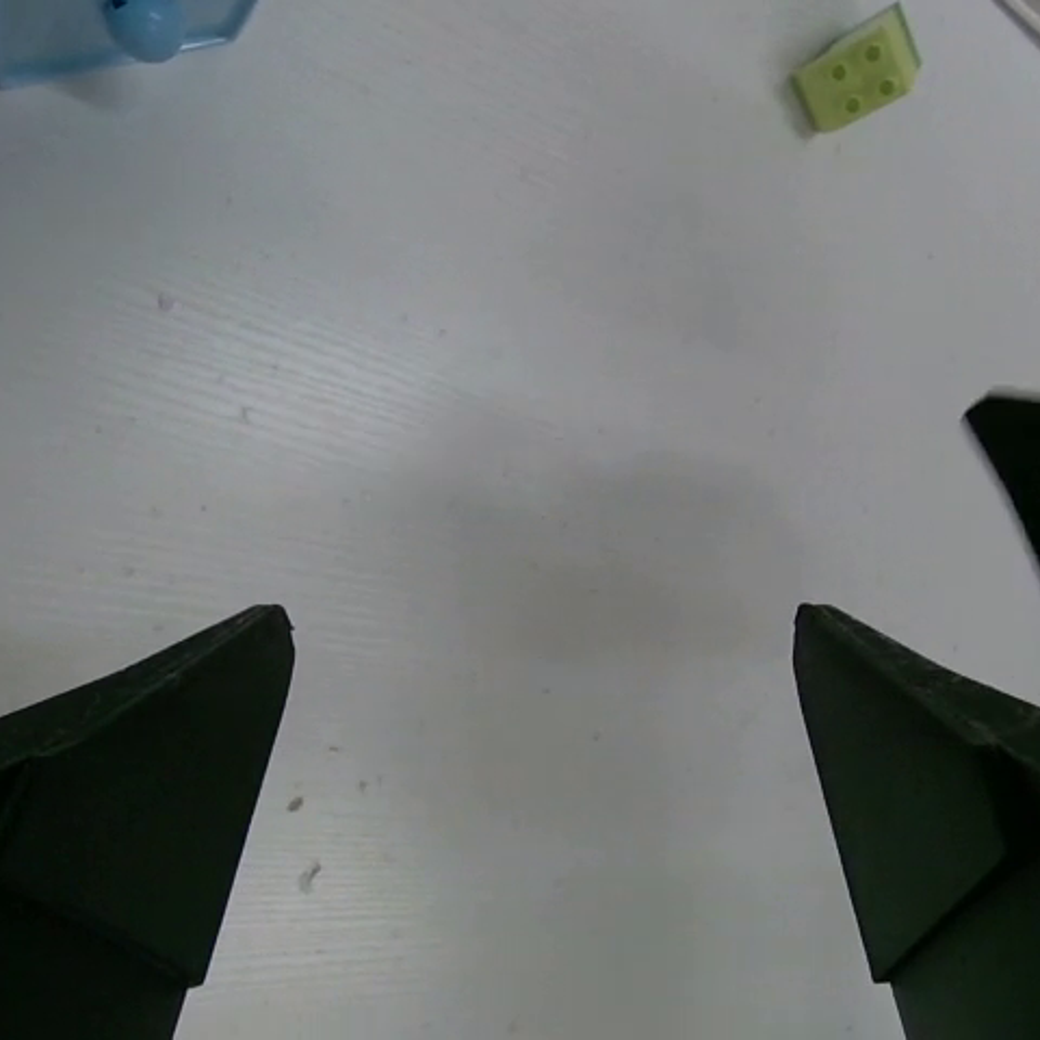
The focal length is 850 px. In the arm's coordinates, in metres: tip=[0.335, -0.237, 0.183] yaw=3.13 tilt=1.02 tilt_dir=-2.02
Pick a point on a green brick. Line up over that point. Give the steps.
Green brick: at (869, 70)
Going straight down, the gripper lands at: (272, 578)
Gap right in the image ~ 0.256 m
Gap up in the image ~ 0.225 m
Image right, in the arm's axes = (cos(yaw), sin(yaw)) = (cos(3.13), sin(3.13)) = (-1.000, 0.012)
Image up, in the arm's axes = (-sin(yaw), cos(yaw)) = (-0.012, -1.000)
Move = gap right * image right + gap up * image up = 0.256 * (-1.000, 0.012) + 0.225 * (-0.012, -1.000) = (-0.259, -0.222) m
Goal = tip + move = (0.335, -0.237) + (-0.259, -0.222) = (0.076, -0.459) m
Length of the move = sqrt((-0.259)**2 + (-0.222)**2) = 0.341 m
Lined up before the move (within 0.02 m)? 0.341 >= 0.02, so no
